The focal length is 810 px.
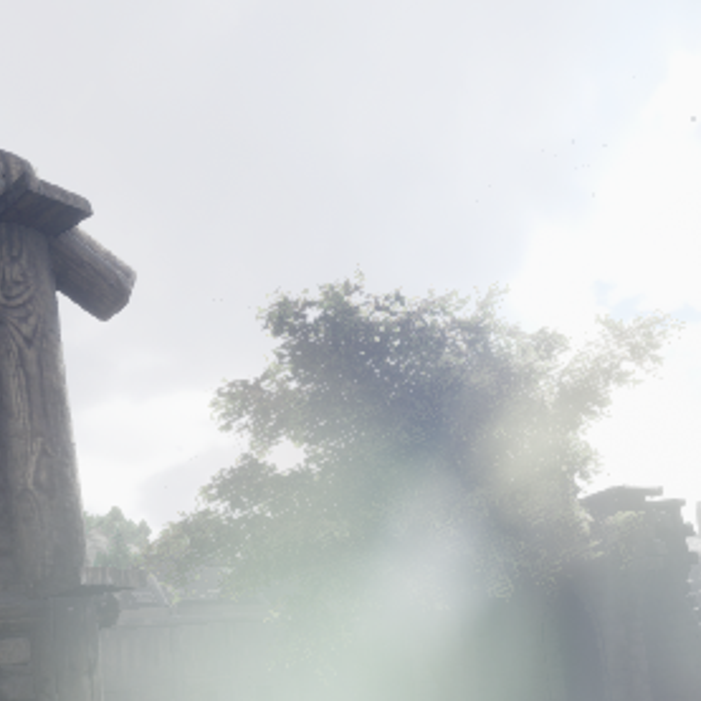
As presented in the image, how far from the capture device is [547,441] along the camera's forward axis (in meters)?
19.2

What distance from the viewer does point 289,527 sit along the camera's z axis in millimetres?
15240

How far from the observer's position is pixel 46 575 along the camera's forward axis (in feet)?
19.6

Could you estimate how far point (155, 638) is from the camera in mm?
34430

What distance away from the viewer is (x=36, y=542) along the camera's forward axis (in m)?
6.05

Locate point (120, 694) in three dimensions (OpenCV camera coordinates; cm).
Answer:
(-1160, 1787, 4134)

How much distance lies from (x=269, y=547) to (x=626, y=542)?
9518mm

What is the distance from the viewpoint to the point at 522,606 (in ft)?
74.3

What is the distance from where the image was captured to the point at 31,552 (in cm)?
602

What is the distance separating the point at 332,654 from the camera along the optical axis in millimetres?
41614

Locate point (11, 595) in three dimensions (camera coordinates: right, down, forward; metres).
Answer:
(-2.30, 1.76, 5.85)

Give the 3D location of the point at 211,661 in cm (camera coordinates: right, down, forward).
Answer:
(-597, 1382, 3499)

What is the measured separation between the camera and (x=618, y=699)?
1934 cm
